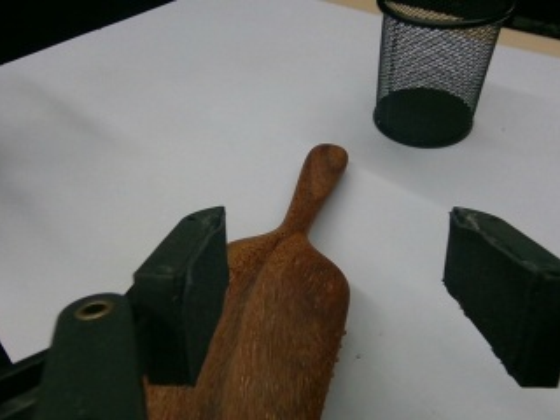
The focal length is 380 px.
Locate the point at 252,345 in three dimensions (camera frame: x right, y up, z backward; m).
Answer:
(-0.011, -0.056, -0.157)

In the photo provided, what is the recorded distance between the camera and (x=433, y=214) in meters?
0.248

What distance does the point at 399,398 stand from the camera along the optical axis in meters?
0.175

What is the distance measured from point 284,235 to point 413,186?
0.117 meters

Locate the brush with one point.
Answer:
(293, 296)

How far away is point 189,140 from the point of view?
0.331 m

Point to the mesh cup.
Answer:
(436, 74)

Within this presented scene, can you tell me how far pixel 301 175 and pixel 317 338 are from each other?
0.122m

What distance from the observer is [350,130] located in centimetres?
31.9

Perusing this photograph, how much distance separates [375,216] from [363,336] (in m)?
0.085

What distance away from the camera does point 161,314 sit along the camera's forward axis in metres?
0.069

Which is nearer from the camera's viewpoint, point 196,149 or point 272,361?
point 272,361

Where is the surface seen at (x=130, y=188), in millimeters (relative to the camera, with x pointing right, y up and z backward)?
(-114, 17, -298)

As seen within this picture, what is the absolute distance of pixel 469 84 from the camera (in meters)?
0.261

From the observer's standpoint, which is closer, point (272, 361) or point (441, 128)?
point (272, 361)

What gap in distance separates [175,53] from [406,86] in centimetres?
29.6

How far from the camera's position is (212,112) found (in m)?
0.358

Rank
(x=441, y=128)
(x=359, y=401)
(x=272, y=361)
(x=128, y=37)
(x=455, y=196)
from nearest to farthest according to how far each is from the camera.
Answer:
(x=272, y=361), (x=359, y=401), (x=455, y=196), (x=441, y=128), (x=128, y=37)

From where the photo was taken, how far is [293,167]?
0.294m
